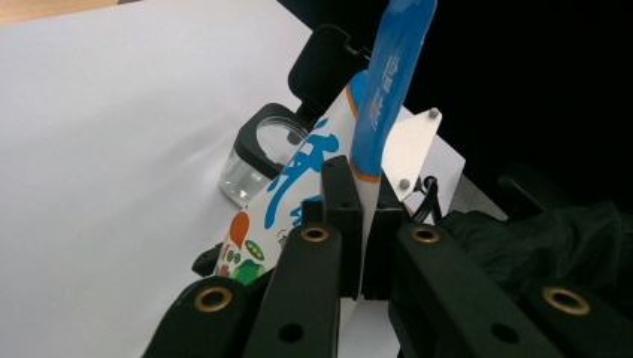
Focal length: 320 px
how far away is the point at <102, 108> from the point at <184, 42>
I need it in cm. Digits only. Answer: 15.6
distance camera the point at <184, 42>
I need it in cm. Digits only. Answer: 42.1
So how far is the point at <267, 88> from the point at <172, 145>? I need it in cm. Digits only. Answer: 16.7
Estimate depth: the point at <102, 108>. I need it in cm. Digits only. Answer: 31.6
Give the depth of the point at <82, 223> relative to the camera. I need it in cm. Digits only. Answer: 25.3
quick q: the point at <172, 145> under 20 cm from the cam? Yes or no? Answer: no
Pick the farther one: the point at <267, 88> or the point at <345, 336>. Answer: point at <267, 88>
